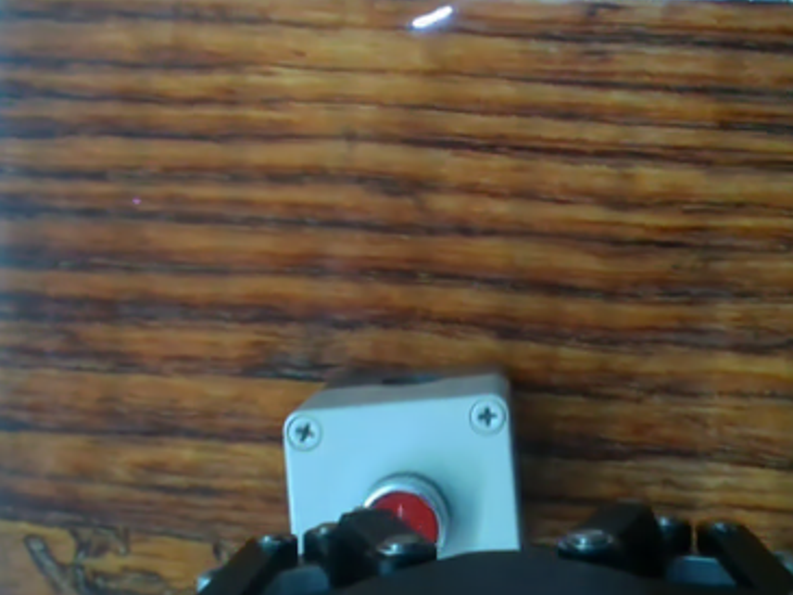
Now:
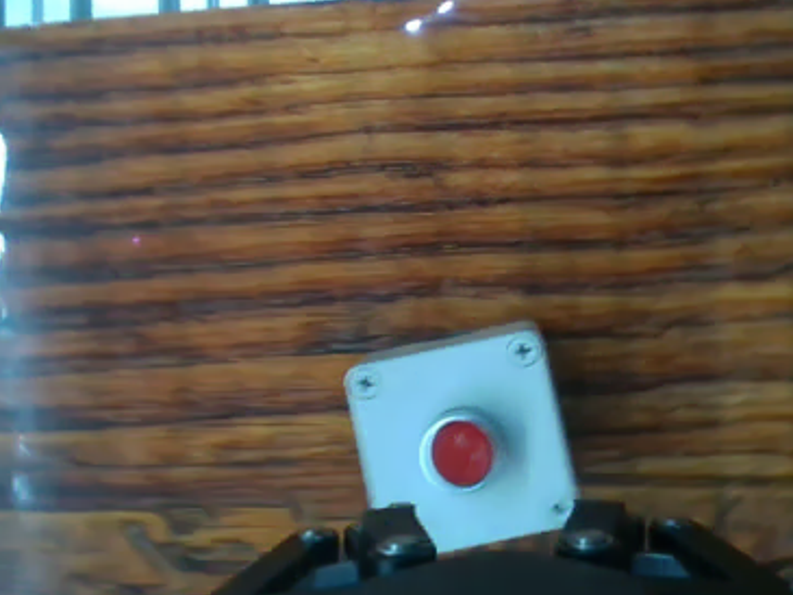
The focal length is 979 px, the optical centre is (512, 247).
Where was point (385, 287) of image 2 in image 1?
[347, 311]
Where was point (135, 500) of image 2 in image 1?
[42, 513]
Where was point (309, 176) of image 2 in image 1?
[278, 180]
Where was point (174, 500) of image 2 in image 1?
[84, 518]
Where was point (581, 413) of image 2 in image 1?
[542, 477]
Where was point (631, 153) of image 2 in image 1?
[634, 195]
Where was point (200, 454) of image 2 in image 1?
[119, 472]
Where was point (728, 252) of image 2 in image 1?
[727, 318]
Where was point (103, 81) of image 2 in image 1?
[63, 48]
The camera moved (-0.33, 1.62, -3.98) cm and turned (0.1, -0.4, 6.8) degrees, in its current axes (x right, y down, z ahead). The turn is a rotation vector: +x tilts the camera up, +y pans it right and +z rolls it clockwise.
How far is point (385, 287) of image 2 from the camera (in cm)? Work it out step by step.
Same point in image 1: (347, 311)
Lens distortion: small
With the camera's turn undone = (347, 311) rotated by (-0.1, 0.4, -6.8) degrees = (363, 331)
Parallax in y = 331 - 287 = 44 px
Pixels from centre = 331 - 247 = 84 px
Depth = (focal length * move down - pixels from centre * move ahead) / parallax = (979 * 1.62 - 84 * (-3.98)) / 44 = (1585.98 - (-334.32)) / 44 = 1920.3 / 44 = 43.6 cm
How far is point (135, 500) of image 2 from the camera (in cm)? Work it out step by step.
Same point in image 1: (42, 513)
Lens distortion: small
With the camera's turn undone = (42, 513) rotated by (-0.1, 0.4, -6.8) degrees = (85, 567)
Parallax in y = 567 - 500 = 67 px
Pixels from centre = 567 - 247 = 320 px
Depth = (focal length * move down - pixels from centre * move ahead) / parallax = (979 * 1.62 - 320 * (-3.98)) / 67 = (1585.98 - (-1273.6)) / 67 = 2859.58 / 67 = 42.7 cm
